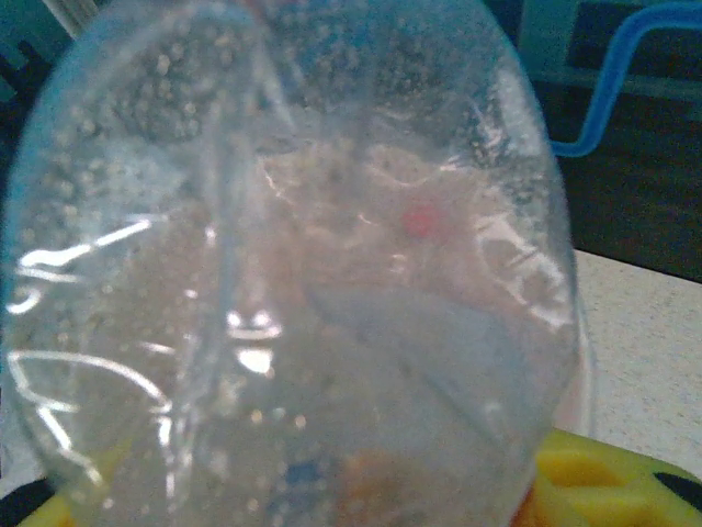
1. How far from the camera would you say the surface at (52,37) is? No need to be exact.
Approx. 584mm.
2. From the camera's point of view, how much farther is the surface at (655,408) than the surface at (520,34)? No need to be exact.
Approx. 69mm.
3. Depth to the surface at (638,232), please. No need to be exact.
Approx. 463mm.
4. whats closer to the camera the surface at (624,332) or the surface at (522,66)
The surface at (522,66).
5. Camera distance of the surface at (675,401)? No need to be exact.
Approx. 425mm.
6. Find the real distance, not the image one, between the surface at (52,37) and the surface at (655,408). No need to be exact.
Approx. 863mm.
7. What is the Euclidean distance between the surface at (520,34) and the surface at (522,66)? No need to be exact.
Approx. 29mm.
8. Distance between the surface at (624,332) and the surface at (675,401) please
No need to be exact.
Approx. 80mm.
